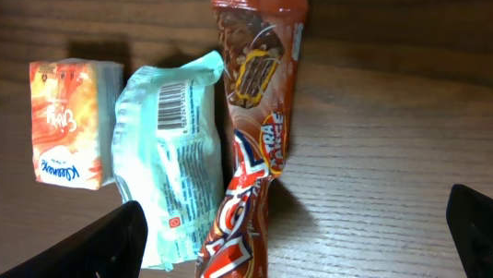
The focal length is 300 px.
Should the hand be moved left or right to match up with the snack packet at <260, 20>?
Left, that's it.
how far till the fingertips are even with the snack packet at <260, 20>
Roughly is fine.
Looks like 8 centimeters.
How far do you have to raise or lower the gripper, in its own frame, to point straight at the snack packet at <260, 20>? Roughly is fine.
The gripper should go 5 centimeters up.
